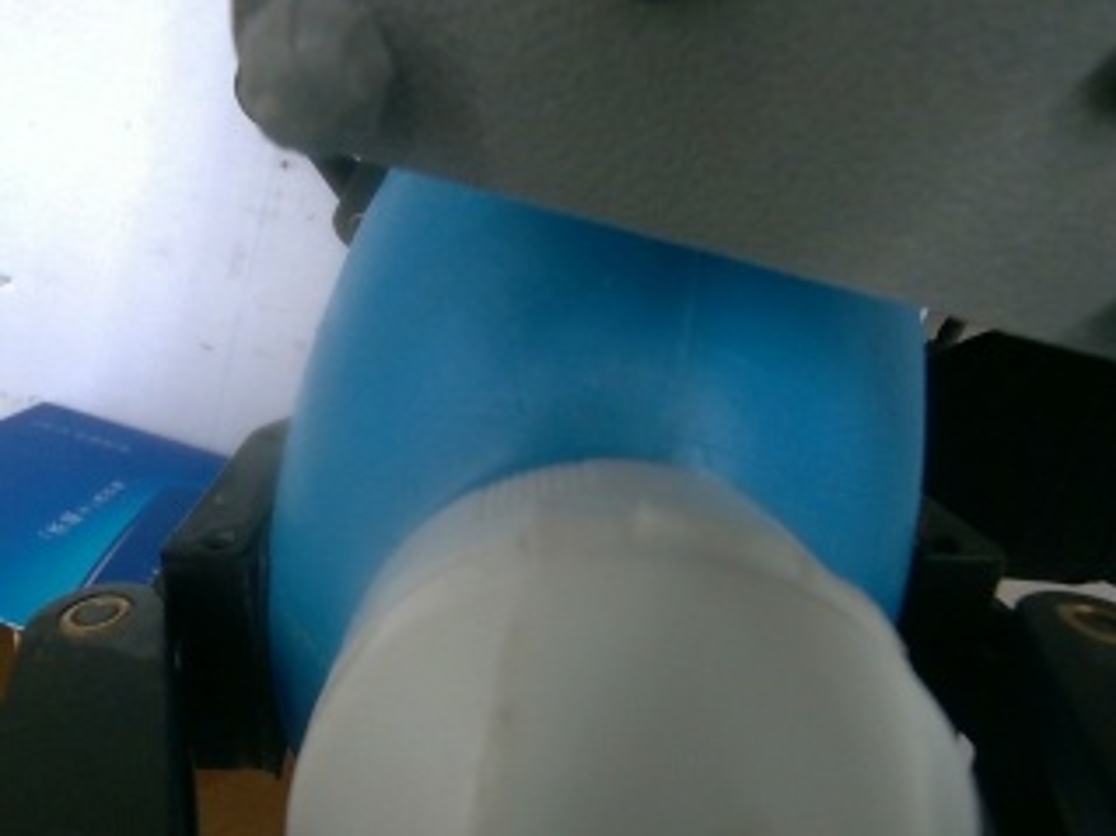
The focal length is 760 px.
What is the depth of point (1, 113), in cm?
33.8
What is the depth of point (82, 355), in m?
0.37
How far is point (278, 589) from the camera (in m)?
0.09
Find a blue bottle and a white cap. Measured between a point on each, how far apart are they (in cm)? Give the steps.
Blue bottle: at (540, 341), depth ≈ 7.7 cm
White cap: at (617, 669), depth ≈ 5.7 cm
Gap in the image plane ≈ 2.7 cm
Depth gap = 7.7 − 5.7 = 2.0 cm
Distance = √(gap in the image plane² + depth gap²) = √(2.7² + 2.0²) = 3.4 cm
